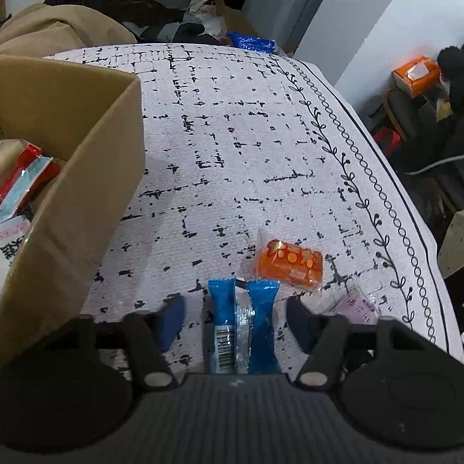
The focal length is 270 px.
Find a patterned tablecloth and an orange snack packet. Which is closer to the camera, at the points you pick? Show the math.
Patterned tablecloth: pixel (239, 143), depth ~ 22.7 cm
Orange snack packet: pixel (289, 264), depth ~ 16.3 cm
Compare the depths: 16.3 < 22.7
Closer to the camera: orange snack packet
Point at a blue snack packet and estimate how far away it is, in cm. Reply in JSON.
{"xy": [245, 328], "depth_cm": 13.8}
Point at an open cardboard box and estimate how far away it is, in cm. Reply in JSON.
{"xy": [71, 200], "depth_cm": 8.5}
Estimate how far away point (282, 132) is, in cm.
24.6
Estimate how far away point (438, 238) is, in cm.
51.5
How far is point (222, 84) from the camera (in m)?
0.253
